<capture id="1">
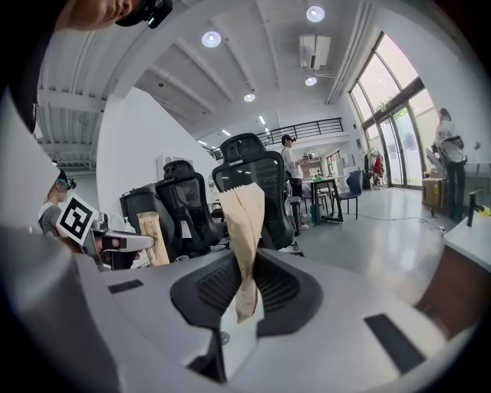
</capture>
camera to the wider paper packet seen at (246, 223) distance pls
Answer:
0.1 metres.
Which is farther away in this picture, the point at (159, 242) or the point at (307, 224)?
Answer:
The point at (307, 224).
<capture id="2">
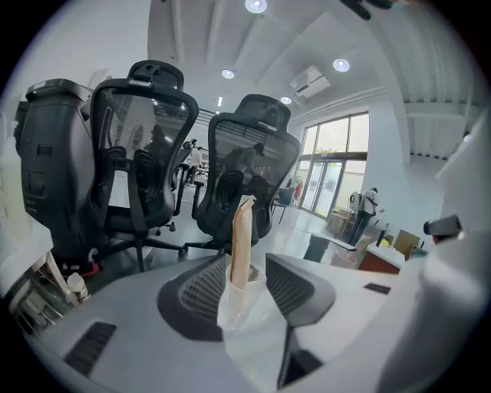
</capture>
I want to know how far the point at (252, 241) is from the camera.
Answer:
0.6 metres.
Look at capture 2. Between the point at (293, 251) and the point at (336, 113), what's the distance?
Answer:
5.5 metres.
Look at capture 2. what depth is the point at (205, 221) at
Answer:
0.6 metres.
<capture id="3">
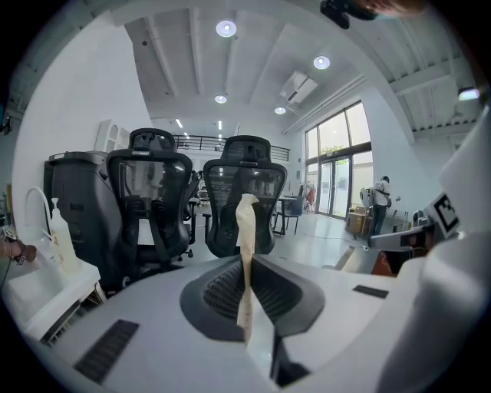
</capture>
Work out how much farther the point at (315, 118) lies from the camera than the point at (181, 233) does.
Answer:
3.5 metres.
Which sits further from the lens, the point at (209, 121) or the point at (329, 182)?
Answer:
The point at (209, 121).
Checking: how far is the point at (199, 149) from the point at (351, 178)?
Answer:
6.7 metres.
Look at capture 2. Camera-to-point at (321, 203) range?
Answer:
4.2 metres.
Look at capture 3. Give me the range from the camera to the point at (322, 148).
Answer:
4.5 metres.
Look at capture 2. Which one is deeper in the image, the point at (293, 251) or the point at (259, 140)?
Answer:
The point at (293, 251).
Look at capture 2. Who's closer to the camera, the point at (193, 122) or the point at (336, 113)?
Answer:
The point at (193, 122).
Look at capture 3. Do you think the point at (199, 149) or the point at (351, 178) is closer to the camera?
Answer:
The point at (351, 178).
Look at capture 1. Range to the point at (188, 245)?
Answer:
0.9 metres.
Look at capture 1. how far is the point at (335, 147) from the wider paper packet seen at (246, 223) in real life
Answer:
6.9 metres.
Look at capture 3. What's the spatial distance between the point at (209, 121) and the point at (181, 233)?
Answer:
6.1 metres.
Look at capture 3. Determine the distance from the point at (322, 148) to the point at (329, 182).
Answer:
1.6 metres.
